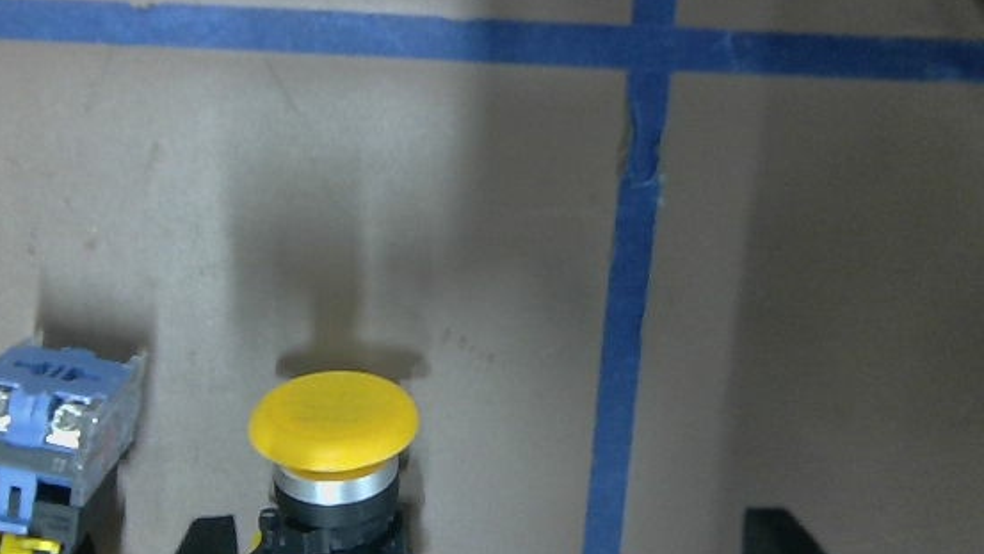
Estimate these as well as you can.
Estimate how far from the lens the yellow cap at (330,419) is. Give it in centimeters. 18.8 cm
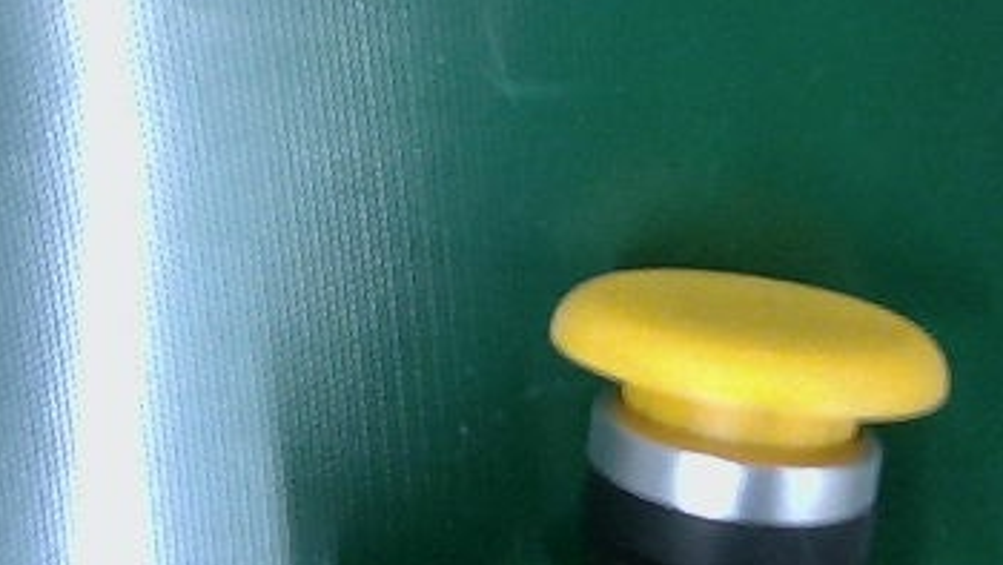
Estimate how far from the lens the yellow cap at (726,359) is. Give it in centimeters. 13.1 cm
